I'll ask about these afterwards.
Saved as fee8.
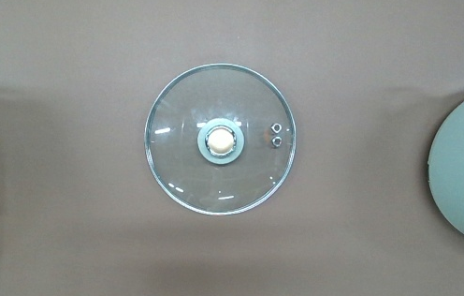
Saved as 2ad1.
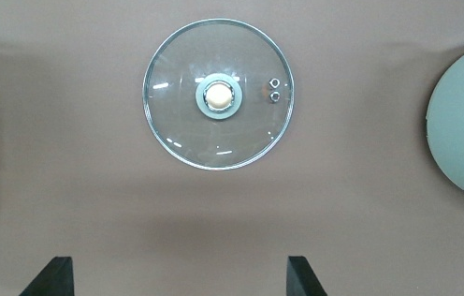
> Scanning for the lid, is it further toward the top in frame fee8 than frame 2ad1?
No
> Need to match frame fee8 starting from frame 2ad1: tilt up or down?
Up
